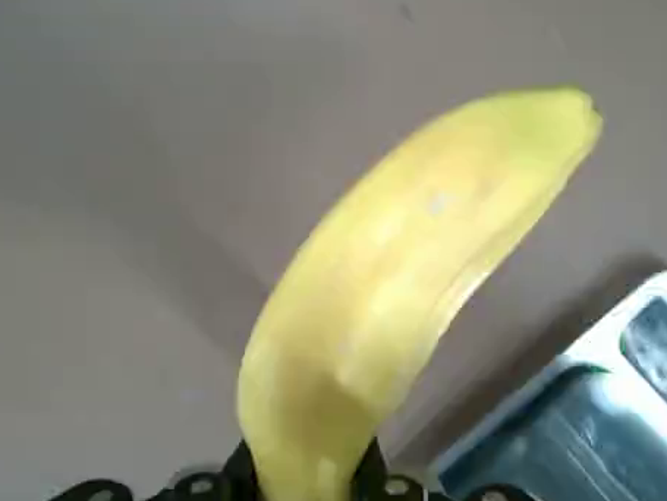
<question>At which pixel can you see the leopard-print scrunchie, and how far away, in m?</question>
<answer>I don't see any leopard-print scrunchie in this image.</answer>
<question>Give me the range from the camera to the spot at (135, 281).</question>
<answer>The spot at (135, 281) sits about 0.30 metres away.</answer>
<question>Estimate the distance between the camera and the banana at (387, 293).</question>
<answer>The camera is 0.13 metres from the banana at (387, 293).</answer>
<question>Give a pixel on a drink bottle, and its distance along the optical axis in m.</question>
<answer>This image doesn't seem to have a drink bottle in it.</answer>
